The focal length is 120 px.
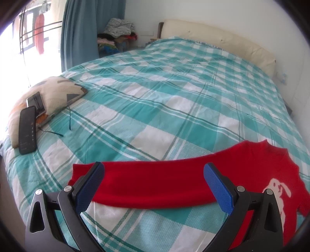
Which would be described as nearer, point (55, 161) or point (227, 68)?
point (55, 161)

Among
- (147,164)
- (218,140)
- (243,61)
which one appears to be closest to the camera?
(147,164)

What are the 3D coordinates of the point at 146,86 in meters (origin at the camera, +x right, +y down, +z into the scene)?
(-0.025, -0.162, 0.442)

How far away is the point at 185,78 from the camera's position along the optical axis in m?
0.563

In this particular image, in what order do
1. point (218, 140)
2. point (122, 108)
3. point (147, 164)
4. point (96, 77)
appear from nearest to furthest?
point (147, 164)
point (218, 140)
point (122, 108)
point (96, 77)

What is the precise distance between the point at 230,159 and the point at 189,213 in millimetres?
153

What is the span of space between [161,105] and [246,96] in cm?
59.1

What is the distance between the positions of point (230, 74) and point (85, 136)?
1143 mm

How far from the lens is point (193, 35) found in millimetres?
1081

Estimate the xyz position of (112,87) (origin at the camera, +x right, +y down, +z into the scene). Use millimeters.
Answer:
(-160, -162, 431)

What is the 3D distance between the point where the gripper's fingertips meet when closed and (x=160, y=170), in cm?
9.3

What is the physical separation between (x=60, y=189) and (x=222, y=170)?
331mm

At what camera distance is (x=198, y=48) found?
3.416ft

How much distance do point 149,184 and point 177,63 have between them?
851mm

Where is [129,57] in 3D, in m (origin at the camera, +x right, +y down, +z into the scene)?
(-0.193, -0.559, 0.814)

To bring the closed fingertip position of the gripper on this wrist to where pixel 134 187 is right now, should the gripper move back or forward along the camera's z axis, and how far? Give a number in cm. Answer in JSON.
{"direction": "forward", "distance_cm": 5.6}

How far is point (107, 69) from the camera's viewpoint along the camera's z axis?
566 mm

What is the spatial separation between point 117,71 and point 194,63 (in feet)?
2.137

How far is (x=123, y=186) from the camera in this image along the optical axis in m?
0.186

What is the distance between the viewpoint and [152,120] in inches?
12.17

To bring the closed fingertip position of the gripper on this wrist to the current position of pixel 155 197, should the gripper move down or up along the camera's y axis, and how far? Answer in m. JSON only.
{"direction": "down", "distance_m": 0.078}

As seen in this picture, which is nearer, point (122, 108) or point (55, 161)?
point (55, 161)

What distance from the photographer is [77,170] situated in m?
0.194

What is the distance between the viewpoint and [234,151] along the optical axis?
240 millimetres

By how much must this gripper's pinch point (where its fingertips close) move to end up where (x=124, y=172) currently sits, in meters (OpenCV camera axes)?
(-0.052, 0.046, 0.074)

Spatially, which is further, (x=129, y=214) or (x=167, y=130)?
(x=167, y=130)

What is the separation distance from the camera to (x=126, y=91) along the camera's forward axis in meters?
0.415
